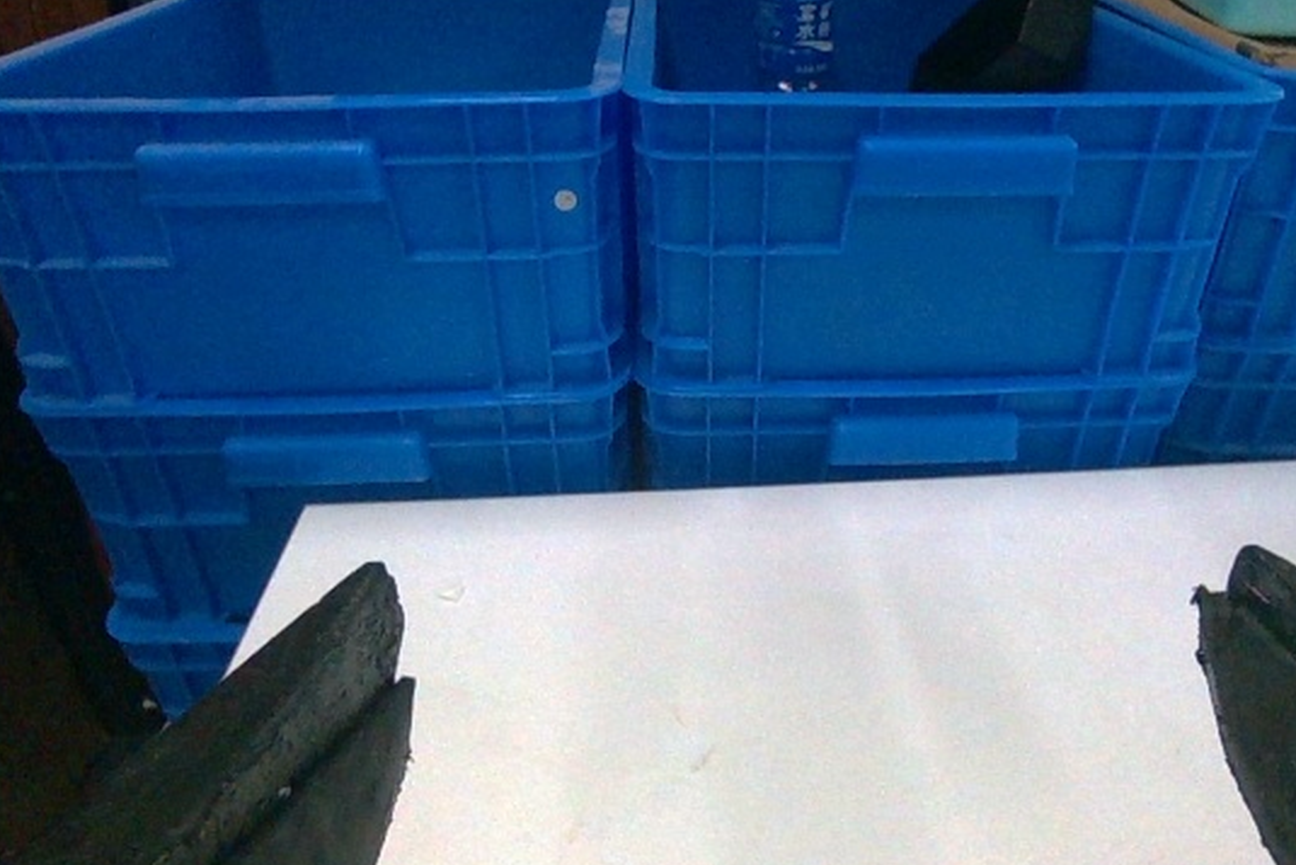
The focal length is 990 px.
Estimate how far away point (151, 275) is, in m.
0.453
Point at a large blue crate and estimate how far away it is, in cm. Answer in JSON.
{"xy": [260, 185], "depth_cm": 42.3}
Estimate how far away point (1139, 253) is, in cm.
49.6
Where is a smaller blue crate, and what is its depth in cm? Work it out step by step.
Pixel: (1008, 427)
Endpoints: (645, 438), (1165, 427)
Apparent size = √((1165 - 645)² + (438 - 427)²) = 520 px
True size ≈ 29.5 cm
Distance = focal length × true size / apparent size = 990 × 29.5 / 520 = 56.2 cm
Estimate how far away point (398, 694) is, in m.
0.097
